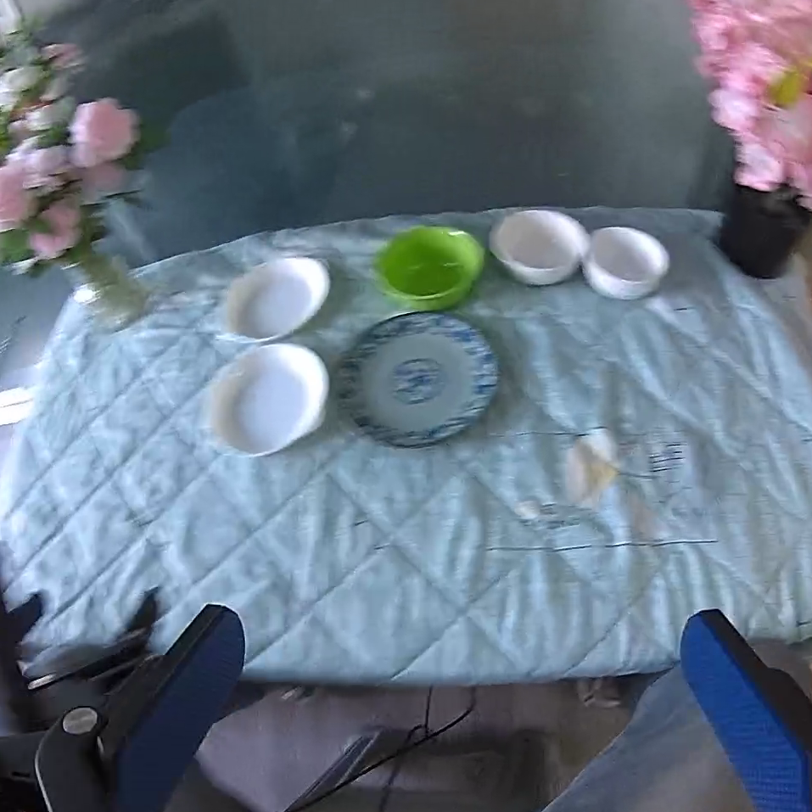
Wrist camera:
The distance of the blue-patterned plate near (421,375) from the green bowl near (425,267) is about 6.4 inches.
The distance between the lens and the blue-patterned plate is 22.0 inches.
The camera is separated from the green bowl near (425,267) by 24.6 inches.
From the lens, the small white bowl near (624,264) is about 23.3 inches away.
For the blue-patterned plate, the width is 6.6 inches.
